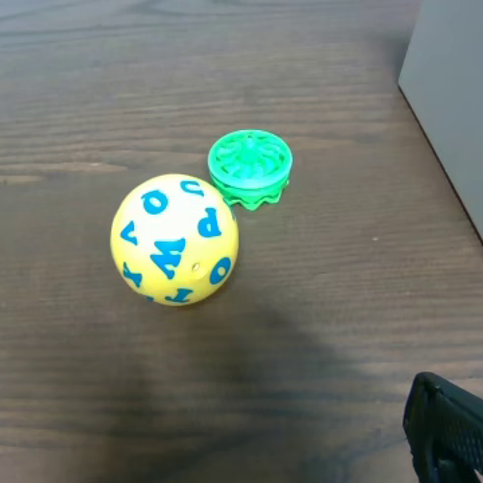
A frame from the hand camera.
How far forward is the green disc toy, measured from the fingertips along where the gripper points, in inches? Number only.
7.8

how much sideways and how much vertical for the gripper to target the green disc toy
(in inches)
1.4 to the right, then 0.1 up

